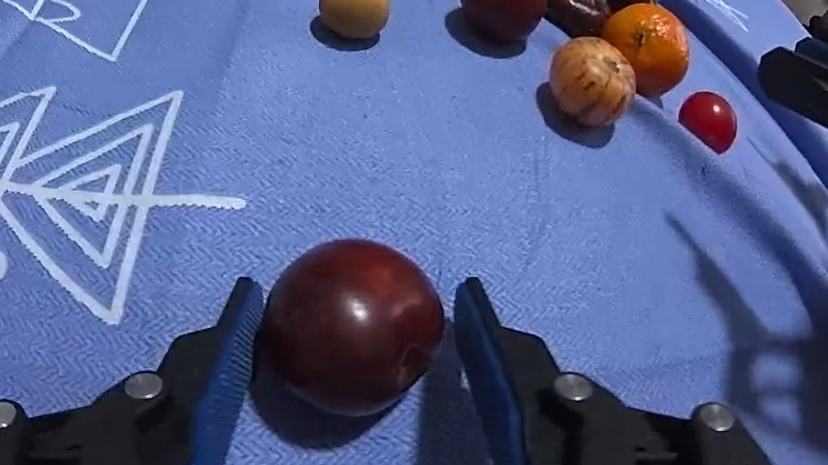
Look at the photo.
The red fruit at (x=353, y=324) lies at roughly 3.7 inches from the camera.
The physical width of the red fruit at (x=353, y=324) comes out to 1.4 inches.
